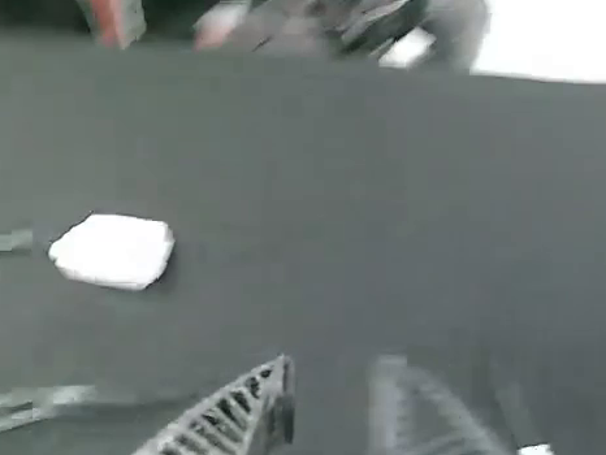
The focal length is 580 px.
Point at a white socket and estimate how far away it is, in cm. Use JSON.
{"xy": [115, 250], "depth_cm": 33.4}
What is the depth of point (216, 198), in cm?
37.3
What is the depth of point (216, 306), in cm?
33.8
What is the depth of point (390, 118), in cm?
42.5
